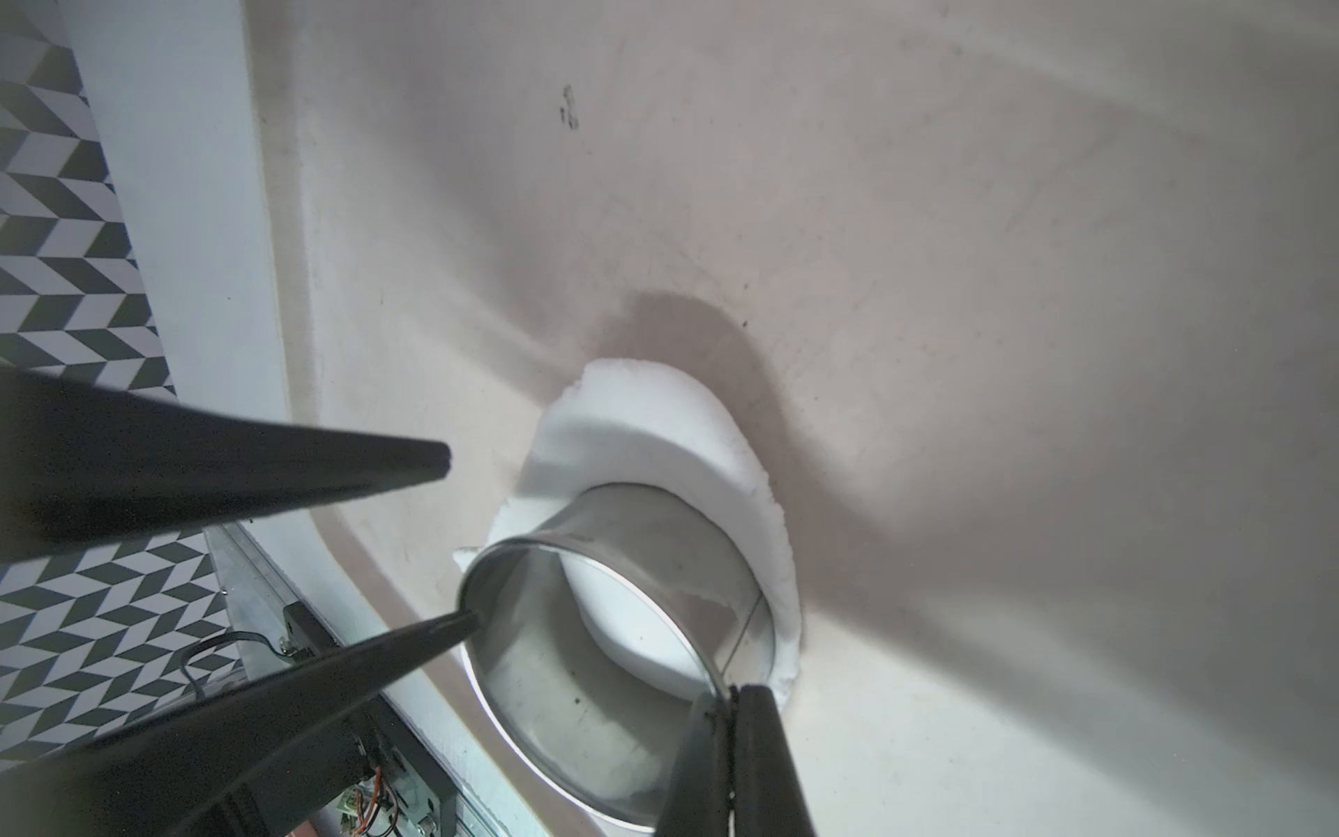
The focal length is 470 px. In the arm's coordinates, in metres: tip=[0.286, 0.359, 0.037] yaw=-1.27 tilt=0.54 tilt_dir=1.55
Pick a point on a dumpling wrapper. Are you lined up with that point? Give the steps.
Dumpling wrapper: at (630, 616)
Where the gripper would land: (744, 651)
Offset right in the picture ≈ -0.036 m
Offset up in the picture ≈ -0.010 m (measured in the arm's xy plane; from this camera angle, the point appears above the landing spot)
Picture right, in the arm's axes = (cos(yaw), sin(yaw)) = (cos(-1.27), sin(-1.27)) = (0.296, -0.955)
Picture up, in the arm's axes = (-sin(yaw), cos(yaw)) = (0.955, 0.296)
Move = offset right * picture right + offset up * picture up = -0.036 * (0.296, -0.955) + (-0.010) * (0.955, 0.296) = (-0.020, 0.031) m
New position = tip + move = (0.286, 0.359) + (-0.020, 0.031) = (0.266, 0.390) m
Distance to move = sqrt((-0.020)^2 + 0.031^2) = 0.037 m
Lined up (within 0.02 m)? 0.037 >= 0.02, so no
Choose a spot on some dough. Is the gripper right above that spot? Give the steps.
Dough: at (638, 427)
Where the gripper would land: (744, 651)
Offset right in the picture ≈ -0.029 m
Offset up in the picture ≈ 0.045 m
Picture right, in the arm's axes = (cos(yaw), sin(yaw)) = (cos(-1.27), sin(-1.27)) = (0.296, -0.955)
Picture up, in the arm's axes = (-sin(yaw), cos(yaw)) = (0.955, 0.296)
Move = offset right * picture right + offset up * picture up = -0.029 * (0.296, -0.955) + 0.045 * (0.955, 0.296) = (0.034, 0.041) m
New position = tip + move = (0.286, 0.359) + (0.034, 0.041) = (0.320, 0.400) m
Distance to move = sqrt(0.034^2 + 0.041^2) = 0.053 m
Lined up (within 0.02 m)? 0.053 >= 0.02, so no
